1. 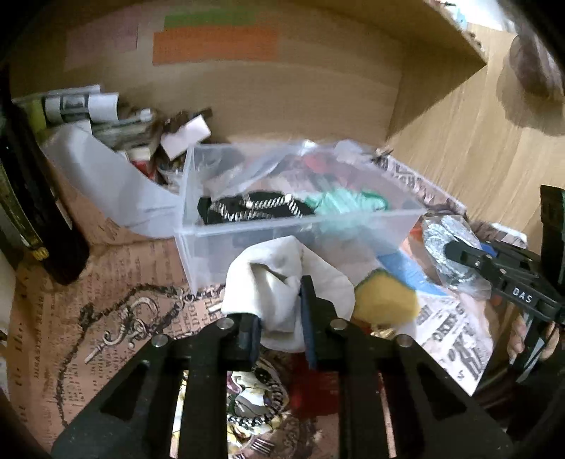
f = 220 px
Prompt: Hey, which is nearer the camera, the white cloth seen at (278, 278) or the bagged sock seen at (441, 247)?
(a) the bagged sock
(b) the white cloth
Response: (b) the white cloth

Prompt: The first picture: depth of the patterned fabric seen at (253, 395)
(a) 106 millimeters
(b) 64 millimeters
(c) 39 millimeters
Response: (a) 106 millimeters

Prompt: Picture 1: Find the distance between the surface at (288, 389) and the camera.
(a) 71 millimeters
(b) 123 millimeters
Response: (b) 123 millimeters

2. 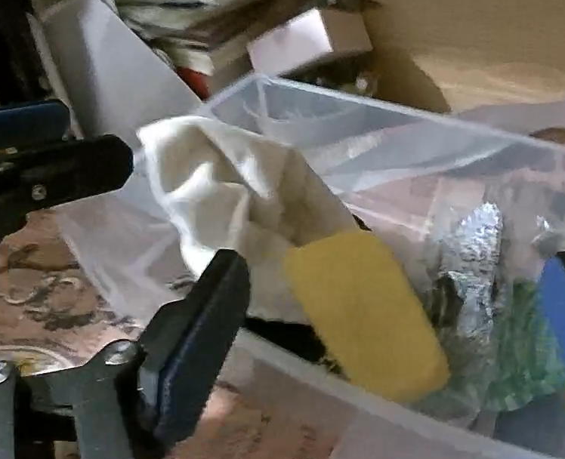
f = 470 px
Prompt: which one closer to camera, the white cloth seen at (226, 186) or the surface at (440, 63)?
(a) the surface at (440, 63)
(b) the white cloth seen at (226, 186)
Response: (b) the white cloth seen at (226, 186)

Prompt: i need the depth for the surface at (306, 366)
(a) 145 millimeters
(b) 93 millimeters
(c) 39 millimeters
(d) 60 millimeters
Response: (a) 145 millimeters

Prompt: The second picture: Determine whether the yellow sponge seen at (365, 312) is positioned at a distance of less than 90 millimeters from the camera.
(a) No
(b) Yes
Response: (a) No

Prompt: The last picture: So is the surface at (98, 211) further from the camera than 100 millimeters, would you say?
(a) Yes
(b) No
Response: (a) Yes

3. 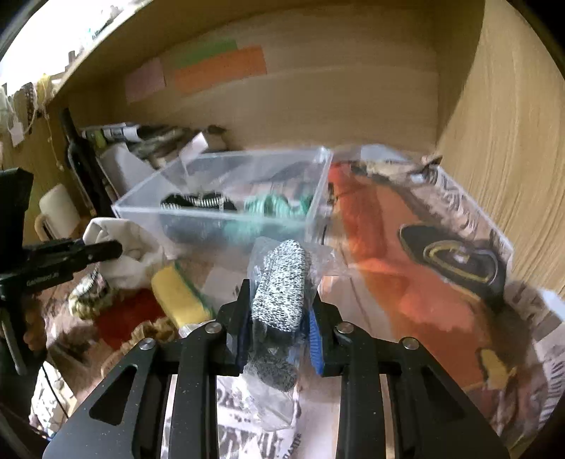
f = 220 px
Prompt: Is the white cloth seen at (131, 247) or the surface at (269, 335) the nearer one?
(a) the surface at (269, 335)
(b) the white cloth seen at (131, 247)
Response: (a) the surface at (269, 335)

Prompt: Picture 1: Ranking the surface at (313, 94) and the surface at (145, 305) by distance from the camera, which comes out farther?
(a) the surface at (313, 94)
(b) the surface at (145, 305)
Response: (a) the surface at (313, 94)

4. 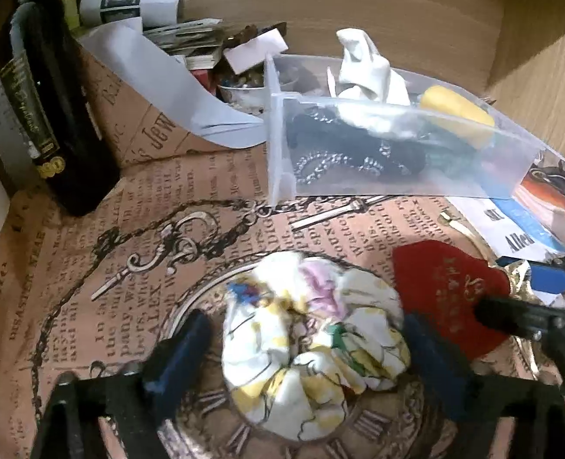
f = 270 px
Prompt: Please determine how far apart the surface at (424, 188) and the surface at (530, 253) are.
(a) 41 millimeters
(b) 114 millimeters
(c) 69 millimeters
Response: (b) 114 millimeters

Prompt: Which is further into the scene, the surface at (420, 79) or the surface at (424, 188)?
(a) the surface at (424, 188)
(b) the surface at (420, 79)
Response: (b) the surface at (420, 79)

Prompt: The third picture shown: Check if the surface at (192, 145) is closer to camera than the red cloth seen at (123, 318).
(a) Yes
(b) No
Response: (b) No

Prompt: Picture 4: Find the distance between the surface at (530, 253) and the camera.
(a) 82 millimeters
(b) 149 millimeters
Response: (b) 149 millimeters

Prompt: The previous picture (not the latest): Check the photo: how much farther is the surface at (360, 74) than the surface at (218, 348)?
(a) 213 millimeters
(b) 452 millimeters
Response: (a) 213 millimeters

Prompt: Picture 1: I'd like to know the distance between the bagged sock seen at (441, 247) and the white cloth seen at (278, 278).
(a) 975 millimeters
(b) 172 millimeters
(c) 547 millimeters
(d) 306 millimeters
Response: (b) 172 millimeters

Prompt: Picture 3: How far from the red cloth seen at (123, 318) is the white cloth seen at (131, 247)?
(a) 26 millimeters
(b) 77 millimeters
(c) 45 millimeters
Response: (b) 77 millimeters

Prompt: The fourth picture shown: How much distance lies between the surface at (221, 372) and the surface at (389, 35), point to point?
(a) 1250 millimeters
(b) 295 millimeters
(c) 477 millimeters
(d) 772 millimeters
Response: (c) 477 millimeters

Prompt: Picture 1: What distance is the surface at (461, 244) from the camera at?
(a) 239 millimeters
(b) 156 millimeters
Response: (b) 156 millimeters

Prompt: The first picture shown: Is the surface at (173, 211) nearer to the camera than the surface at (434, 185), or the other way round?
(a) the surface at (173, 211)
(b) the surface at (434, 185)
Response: (a) the surface at (173, 211)

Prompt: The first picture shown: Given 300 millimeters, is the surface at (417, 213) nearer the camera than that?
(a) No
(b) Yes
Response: (b) Yes

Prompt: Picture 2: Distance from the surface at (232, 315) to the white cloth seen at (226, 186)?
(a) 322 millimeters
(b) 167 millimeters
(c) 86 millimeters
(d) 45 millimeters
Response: (c) 86 millimeters

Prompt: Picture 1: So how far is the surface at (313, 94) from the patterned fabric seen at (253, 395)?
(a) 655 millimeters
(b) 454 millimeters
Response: (b) 454 millimeters

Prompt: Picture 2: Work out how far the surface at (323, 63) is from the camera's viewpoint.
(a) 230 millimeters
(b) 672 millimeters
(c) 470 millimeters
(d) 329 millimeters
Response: (d) 329 millimeters

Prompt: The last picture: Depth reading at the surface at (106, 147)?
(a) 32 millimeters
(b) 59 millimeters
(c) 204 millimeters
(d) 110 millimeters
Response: (c) 204 millimeters

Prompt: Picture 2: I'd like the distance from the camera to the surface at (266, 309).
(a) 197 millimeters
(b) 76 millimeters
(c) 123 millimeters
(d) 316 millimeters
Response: (a) 197 millimeters

